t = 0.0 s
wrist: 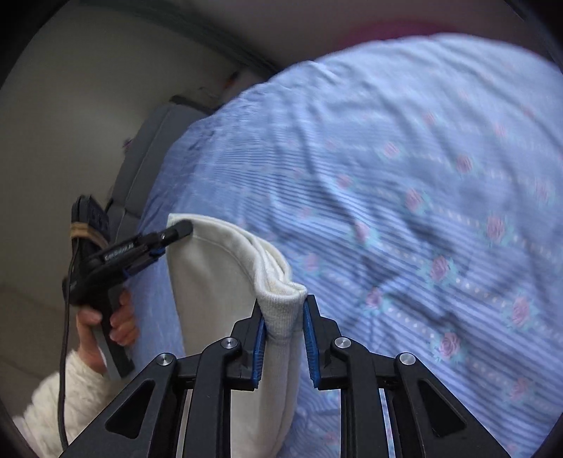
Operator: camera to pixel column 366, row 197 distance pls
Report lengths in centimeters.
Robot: 20.2 cm
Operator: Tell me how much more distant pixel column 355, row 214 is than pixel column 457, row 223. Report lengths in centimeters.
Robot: 7.4 cm
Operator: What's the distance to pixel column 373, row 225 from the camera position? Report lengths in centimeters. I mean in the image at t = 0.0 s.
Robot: 18.8 cm
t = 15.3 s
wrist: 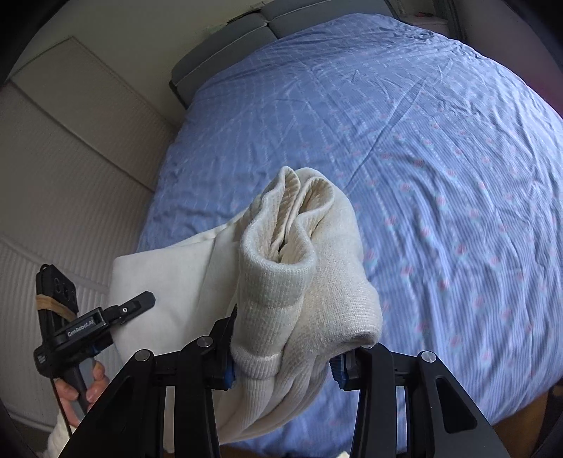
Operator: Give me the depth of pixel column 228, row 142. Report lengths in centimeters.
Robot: 68.5 cm
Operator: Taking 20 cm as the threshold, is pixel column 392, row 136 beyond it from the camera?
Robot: yes
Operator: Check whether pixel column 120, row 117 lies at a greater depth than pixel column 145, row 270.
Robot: yes
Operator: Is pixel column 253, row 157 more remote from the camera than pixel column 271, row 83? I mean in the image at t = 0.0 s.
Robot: no
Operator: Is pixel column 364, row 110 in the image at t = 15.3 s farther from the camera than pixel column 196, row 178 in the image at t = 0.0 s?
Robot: no
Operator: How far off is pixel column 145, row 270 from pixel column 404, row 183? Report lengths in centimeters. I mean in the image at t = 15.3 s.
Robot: 41.0 cm
